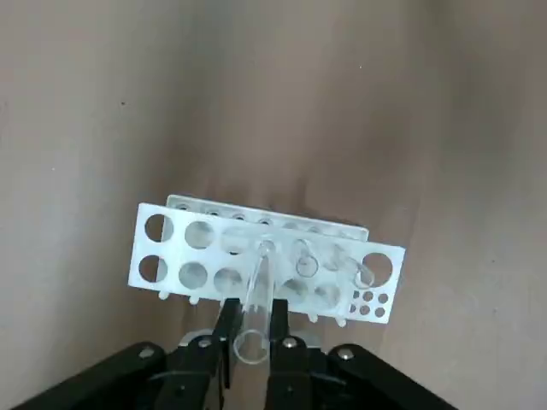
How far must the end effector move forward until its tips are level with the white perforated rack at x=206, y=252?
109 mm
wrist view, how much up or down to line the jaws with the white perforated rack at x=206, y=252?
Up 3 mm
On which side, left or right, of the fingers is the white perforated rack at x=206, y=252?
Left
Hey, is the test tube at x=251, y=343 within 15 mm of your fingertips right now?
No
